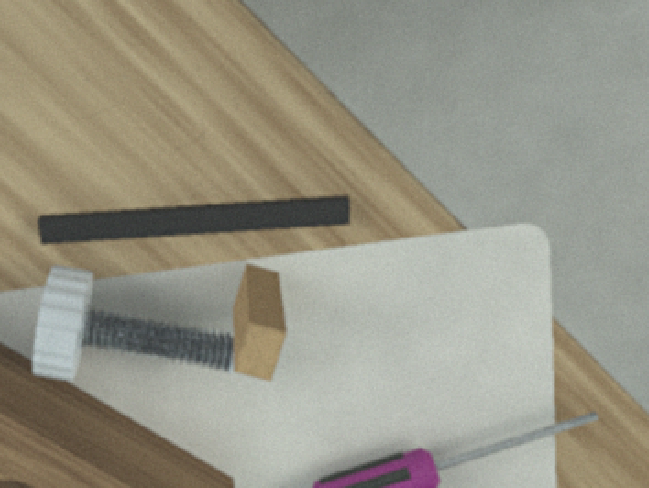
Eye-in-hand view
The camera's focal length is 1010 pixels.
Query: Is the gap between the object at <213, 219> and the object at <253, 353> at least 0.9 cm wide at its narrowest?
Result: Yes
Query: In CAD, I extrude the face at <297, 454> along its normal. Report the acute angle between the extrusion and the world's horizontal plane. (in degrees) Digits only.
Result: 90
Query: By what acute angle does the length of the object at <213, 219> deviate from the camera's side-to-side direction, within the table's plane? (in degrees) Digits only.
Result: 2
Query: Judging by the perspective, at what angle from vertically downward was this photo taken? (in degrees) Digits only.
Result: 18
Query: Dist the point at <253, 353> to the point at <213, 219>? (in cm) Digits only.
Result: 6.1
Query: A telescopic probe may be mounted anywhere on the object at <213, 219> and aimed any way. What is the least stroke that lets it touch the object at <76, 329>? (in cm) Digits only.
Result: 0.8
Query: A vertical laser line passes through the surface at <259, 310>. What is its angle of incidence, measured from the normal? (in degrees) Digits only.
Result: 90
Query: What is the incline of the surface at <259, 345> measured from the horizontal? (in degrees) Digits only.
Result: 0
